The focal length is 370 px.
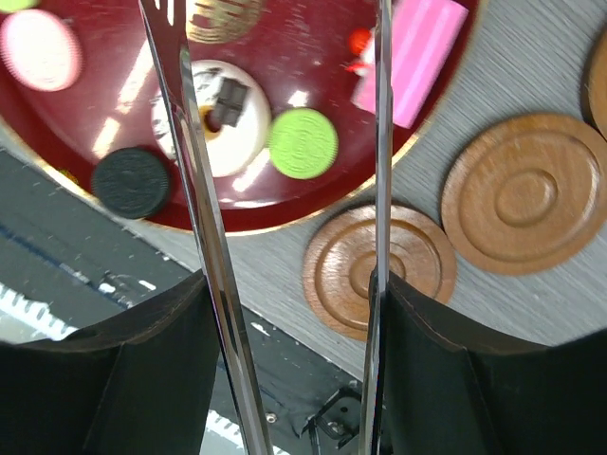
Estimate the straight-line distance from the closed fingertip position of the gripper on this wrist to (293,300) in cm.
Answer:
14.2

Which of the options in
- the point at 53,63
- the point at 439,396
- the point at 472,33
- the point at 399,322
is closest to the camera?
the point at 439,396

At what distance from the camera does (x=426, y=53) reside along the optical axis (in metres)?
0.194

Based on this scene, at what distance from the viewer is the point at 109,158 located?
0.762 feet

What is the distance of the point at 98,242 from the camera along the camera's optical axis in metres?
0.277

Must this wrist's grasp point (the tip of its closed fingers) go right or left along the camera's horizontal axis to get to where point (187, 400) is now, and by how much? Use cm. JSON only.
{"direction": "left", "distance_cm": 2.9}

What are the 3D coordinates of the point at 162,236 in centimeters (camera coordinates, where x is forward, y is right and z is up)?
(27.3, -10.5, -0.7)

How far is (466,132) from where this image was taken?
23.6 cm

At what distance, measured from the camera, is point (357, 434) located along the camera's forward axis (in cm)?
32.5

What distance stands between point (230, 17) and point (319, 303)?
0.643 feet

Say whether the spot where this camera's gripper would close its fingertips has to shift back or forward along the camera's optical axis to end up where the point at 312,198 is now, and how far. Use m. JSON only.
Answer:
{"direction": "forward", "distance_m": 0.094}

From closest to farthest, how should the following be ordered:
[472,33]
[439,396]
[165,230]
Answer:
1. [439,396]
2. [472,33]
3. [165,230]

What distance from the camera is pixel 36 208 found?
0.270 m

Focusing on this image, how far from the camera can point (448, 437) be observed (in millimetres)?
71

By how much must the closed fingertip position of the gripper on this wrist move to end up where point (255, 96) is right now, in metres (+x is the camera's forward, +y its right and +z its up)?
(0.058, -0.025, 0.091)

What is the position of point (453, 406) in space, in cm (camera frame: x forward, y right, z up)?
(6.4, 2.6, -3.1)

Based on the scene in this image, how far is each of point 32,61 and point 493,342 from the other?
28.2 centimetres

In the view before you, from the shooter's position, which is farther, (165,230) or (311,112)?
(165,230)

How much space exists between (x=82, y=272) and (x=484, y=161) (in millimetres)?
301

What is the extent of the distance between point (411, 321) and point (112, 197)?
0.205 metres

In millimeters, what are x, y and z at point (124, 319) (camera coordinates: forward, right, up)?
(86, -42, -22)

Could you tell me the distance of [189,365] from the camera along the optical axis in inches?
3.92

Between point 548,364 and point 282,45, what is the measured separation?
0.221 m

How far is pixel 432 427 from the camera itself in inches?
2.94

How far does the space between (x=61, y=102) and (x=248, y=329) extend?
0.206m

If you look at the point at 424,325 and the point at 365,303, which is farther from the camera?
the point at 365,303

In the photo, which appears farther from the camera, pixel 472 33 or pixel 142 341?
pixel 472 33
